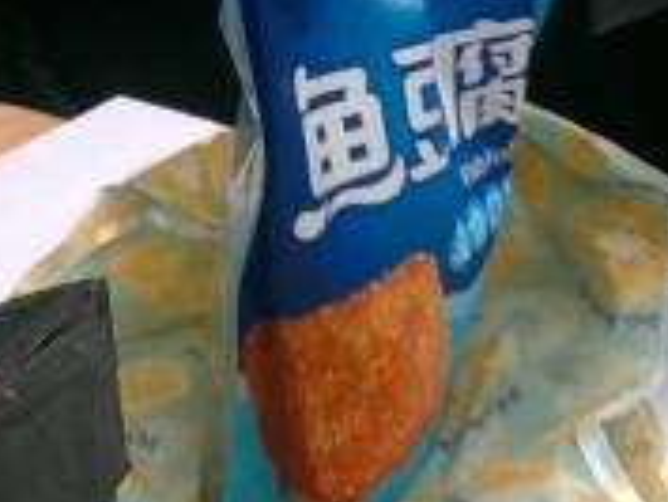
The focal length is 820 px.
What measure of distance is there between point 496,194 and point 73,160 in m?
0.288

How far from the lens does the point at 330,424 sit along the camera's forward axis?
22.9 cm

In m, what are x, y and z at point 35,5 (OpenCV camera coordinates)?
(-0.488, -0.403, 1.423)

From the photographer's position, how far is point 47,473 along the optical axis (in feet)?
0.262

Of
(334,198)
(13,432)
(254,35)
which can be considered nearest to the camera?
(13,432)

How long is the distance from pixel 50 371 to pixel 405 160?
0.150 m

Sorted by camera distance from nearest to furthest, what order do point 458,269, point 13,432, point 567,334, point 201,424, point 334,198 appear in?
point 13,432 → point 334,198 → point 458,269 → point 201,424 → point 567,334

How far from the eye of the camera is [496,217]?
0.890ft

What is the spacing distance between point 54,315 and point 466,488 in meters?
0.136

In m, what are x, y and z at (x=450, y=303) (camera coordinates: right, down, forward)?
(0.037, 0.017, 0.253)

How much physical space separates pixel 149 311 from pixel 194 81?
3.688ft

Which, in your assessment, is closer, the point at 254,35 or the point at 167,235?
the point at 254,35

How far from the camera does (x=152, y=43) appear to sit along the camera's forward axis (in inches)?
54.82

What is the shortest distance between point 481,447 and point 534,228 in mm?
100

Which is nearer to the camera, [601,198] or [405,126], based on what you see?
[405,126]

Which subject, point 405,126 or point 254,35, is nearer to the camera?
point 254,35

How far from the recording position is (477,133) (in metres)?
0.266

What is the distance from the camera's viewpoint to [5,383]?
0.244 feet

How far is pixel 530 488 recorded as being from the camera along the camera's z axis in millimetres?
195

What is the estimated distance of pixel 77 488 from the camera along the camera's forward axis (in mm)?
85

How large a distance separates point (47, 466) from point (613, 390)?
0.236 m

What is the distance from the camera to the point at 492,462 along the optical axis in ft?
0.893

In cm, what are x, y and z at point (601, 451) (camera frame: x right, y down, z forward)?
(7.2, 5.3, 21.1)
